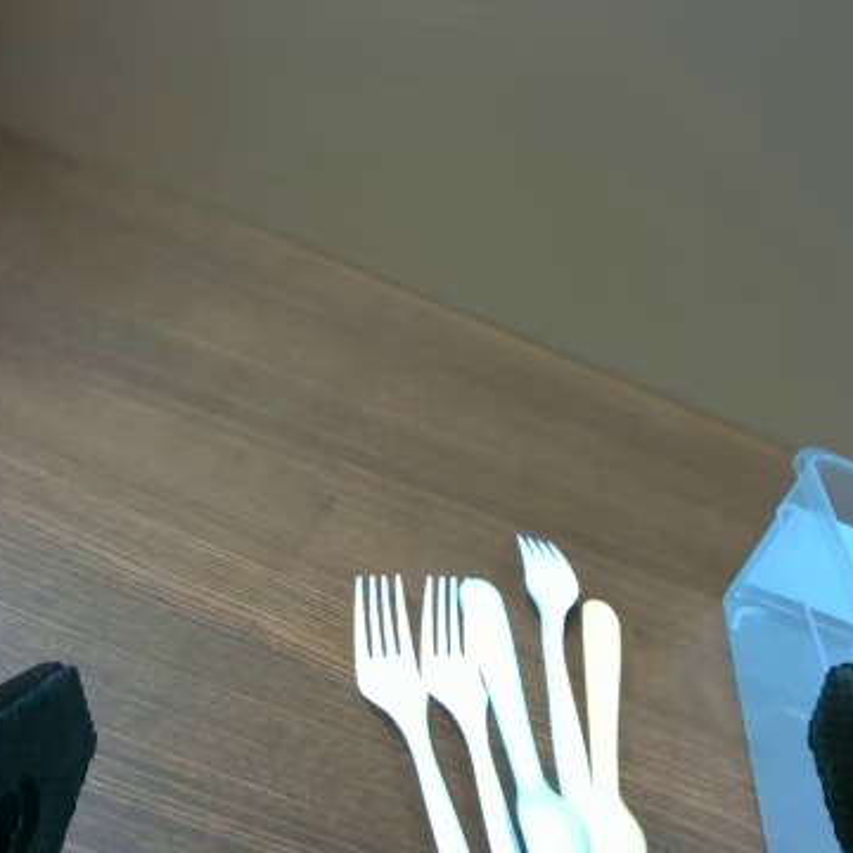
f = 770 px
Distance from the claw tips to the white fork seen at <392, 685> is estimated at 22.1 centimetres.
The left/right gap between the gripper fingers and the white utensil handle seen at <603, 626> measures 6.9 centimetres right.
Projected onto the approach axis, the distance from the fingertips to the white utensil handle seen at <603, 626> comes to 21.8 centimetres.
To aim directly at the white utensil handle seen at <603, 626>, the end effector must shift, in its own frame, down.
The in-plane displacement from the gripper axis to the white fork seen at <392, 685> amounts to 2.6 centimetres left and 15.3 centimetres down.
